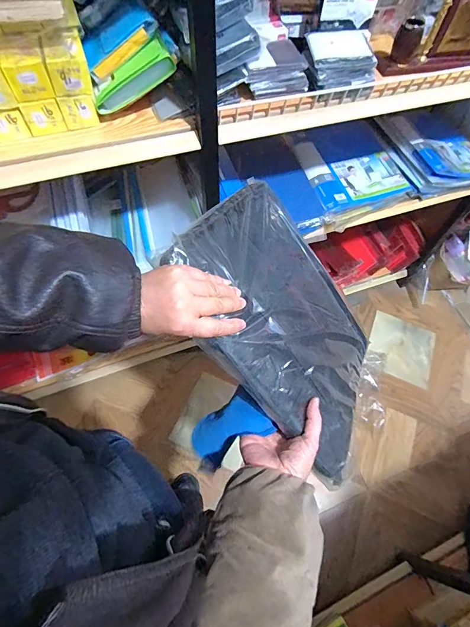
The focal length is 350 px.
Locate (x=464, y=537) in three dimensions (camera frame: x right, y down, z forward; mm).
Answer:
(672, 649, 1053)

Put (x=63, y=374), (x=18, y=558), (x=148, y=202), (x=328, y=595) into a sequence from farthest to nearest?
(x=63, y=374)
(x=328, y=595)
(x=148, y=202)
(x=18, y=558)

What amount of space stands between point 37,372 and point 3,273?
3.410ft

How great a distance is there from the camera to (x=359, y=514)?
114.1 cm

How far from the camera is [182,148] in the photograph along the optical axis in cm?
58.7

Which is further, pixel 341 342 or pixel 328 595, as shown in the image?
pixel 328 595

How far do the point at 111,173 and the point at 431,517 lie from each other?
138.2 centimetres

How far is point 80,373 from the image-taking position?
4.071ft

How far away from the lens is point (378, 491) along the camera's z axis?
117.5 centimetres

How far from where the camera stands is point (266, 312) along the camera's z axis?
0.452 metres

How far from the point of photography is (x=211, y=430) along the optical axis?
0.519m

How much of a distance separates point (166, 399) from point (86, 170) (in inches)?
37.74

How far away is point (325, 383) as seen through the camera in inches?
19.63

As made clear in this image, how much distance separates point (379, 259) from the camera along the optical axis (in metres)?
1.398

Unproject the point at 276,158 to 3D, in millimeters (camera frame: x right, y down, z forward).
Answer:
(114, -417, 920)

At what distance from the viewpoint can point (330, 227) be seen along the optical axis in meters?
0.905

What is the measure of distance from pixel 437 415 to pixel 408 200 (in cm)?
81.2

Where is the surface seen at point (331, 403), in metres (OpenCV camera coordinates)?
(0.135, 0.123, 0.496)

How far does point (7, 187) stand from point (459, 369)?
1535mm

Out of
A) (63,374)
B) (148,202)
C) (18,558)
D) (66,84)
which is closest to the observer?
(18,558)

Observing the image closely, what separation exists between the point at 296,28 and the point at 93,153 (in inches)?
17.46
